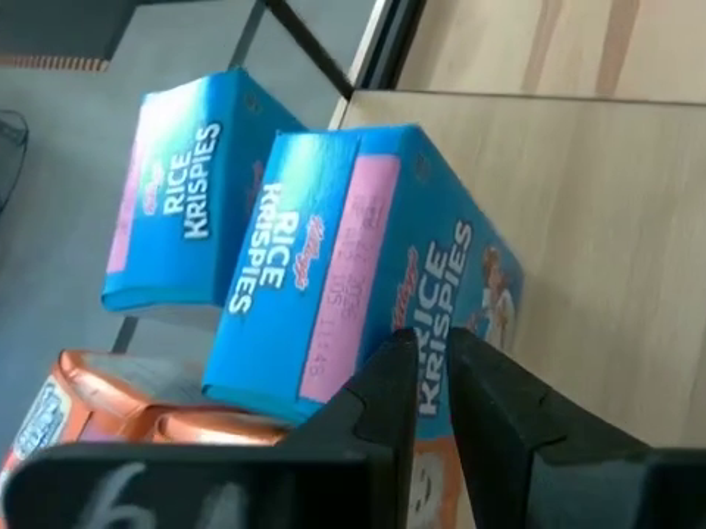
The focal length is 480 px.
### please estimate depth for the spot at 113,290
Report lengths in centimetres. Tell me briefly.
Close to 13.8 cm.

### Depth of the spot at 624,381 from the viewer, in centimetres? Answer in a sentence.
The spot at 624,381 sits about 17.2 cm away.

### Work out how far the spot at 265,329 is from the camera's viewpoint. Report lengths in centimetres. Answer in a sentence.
The depth is 10.5 cm.

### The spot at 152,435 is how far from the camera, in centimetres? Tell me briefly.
11.6 cm or so.

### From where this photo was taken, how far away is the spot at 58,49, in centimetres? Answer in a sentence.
It's 258.4 cm away.

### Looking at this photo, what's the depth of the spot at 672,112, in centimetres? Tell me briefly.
About 19.1 cm.

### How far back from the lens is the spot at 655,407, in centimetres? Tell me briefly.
Around 16.5 cm.

